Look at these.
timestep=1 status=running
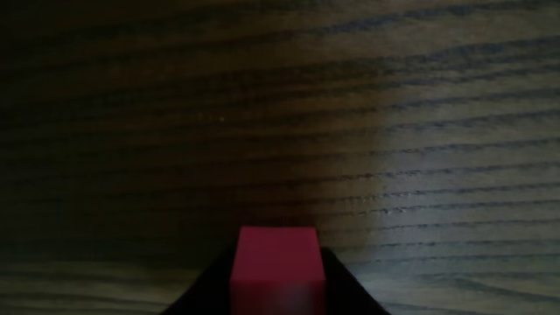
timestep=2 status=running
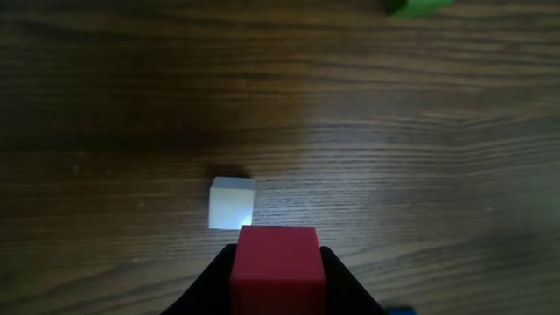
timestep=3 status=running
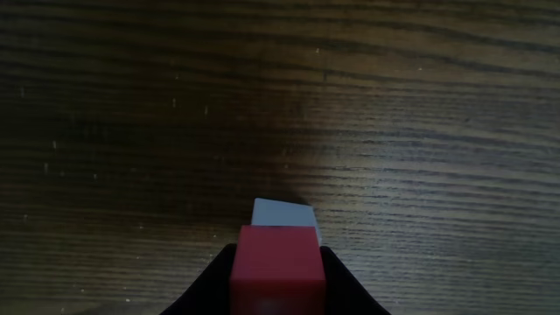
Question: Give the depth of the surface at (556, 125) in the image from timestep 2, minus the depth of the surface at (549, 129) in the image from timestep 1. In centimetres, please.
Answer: 11.8

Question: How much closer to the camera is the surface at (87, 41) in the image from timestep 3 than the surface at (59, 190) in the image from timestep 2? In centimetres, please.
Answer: 7.6

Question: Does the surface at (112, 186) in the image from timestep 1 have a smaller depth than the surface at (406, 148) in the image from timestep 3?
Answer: yes

